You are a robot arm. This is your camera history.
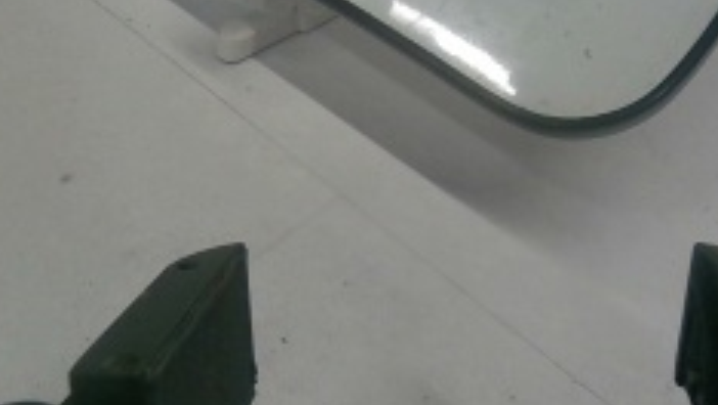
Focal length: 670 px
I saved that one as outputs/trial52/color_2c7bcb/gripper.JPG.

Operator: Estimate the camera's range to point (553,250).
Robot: 17.1 cm
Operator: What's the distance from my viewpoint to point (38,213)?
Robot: 16.8 cm
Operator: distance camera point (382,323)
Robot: 15.3 cm
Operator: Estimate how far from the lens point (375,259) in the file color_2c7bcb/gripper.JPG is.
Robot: 16.5 cm
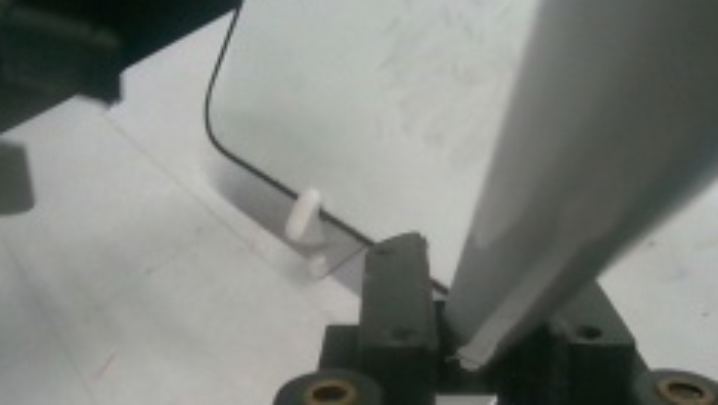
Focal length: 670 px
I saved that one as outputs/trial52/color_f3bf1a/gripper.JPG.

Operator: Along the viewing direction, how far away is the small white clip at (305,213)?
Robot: 27.5 cm
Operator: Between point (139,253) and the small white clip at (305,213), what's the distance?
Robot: 11.5 cm
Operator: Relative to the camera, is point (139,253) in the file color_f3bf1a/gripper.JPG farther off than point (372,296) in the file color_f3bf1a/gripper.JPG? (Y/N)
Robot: Y
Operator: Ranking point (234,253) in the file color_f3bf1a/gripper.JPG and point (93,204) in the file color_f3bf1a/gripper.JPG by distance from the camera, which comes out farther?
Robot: point (93,204) in the file color_f3bf1a/gripper.JPG
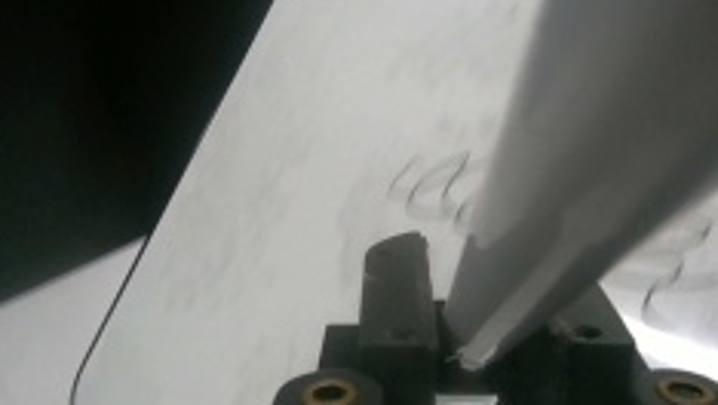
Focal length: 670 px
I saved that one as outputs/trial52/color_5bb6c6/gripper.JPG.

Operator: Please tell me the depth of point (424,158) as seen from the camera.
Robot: 26.1 cm
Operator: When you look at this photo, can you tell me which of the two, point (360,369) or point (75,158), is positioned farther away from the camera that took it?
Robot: point (75,158)
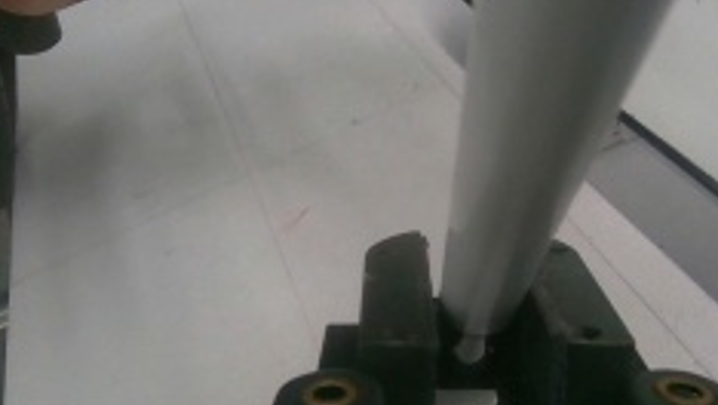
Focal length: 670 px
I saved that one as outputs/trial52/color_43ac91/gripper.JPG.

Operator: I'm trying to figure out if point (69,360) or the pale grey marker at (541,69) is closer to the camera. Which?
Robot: the pale grey marker at (541,69)
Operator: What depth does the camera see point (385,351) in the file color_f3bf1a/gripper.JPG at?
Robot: 7.6 cm
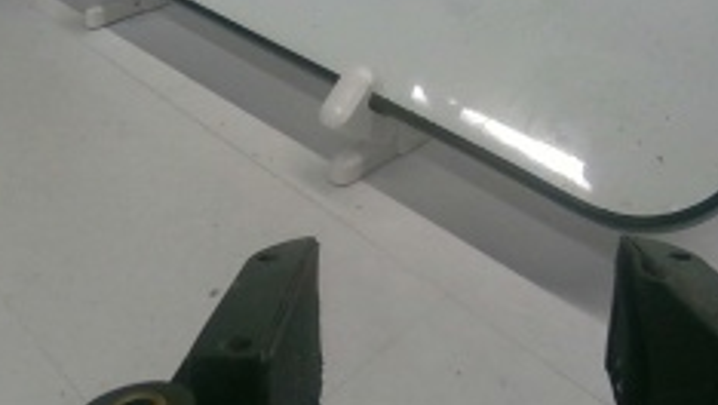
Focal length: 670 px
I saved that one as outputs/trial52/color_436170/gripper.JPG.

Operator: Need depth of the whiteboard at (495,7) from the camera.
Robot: 20.6 cm
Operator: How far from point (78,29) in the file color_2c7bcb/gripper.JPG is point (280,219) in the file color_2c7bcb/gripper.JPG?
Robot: 9.6 cm
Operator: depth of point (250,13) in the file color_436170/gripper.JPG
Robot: 25.8 cm
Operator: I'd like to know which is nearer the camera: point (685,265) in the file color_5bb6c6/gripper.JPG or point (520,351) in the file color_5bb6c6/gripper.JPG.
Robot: point (520,351) in the file color_5bb6c6/gripper.JPG
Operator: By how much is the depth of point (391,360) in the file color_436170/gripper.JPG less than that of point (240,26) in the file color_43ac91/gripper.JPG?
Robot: 20.3 cm
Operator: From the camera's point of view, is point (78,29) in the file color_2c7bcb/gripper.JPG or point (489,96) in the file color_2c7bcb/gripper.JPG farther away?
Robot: point (78,29) in the file color_2c7bcb/gripper.JPG
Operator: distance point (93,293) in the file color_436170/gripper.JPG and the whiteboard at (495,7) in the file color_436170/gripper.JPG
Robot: 14.9 cm
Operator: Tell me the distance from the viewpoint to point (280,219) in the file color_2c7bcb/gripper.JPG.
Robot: 17.1 cm
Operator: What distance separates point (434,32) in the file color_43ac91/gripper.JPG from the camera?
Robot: 32.3 cm
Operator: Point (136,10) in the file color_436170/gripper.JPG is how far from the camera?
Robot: 33.6 cm
